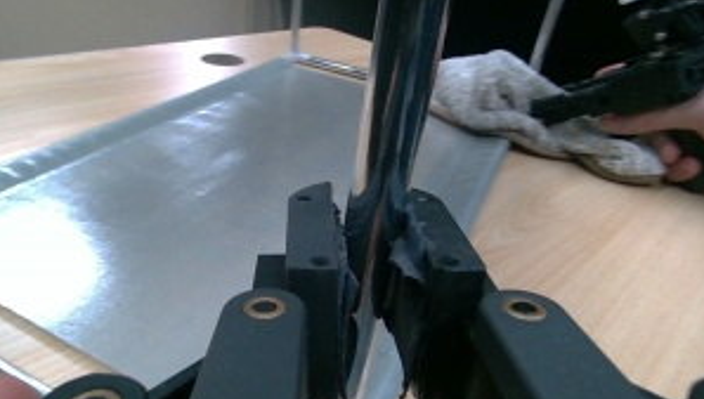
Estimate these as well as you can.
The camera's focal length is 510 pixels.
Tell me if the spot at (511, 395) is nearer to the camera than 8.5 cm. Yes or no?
Yes
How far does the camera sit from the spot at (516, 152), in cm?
About 46 cm
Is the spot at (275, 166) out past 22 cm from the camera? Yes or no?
Yes
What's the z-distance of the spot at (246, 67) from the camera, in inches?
About 22 in
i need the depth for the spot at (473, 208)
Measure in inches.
About 14 in
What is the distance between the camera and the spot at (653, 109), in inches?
About 16 in
